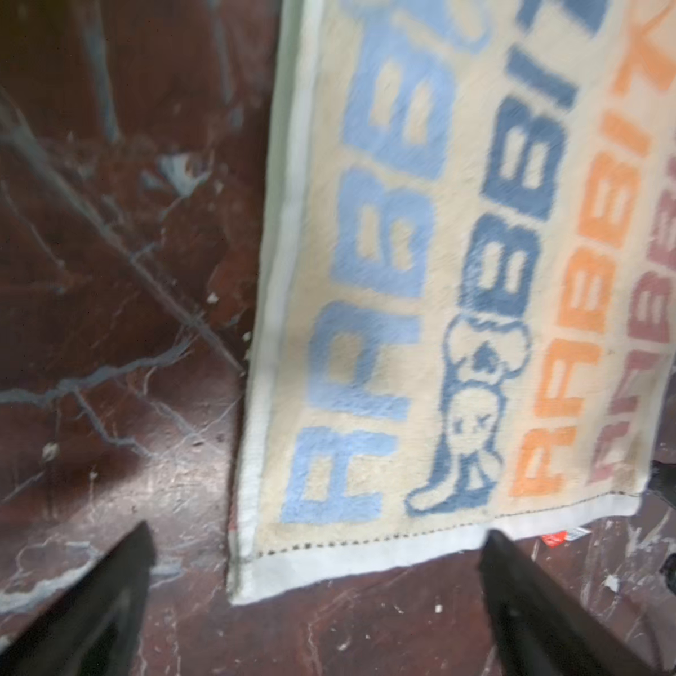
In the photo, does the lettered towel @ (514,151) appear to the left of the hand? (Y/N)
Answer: N
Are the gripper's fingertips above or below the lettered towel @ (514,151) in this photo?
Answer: below
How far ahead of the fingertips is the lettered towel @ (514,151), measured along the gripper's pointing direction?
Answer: 95 mm
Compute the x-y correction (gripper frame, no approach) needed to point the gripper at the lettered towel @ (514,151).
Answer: 77 mm to the right; 82 mm up
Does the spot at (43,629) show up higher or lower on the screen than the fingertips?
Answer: lower
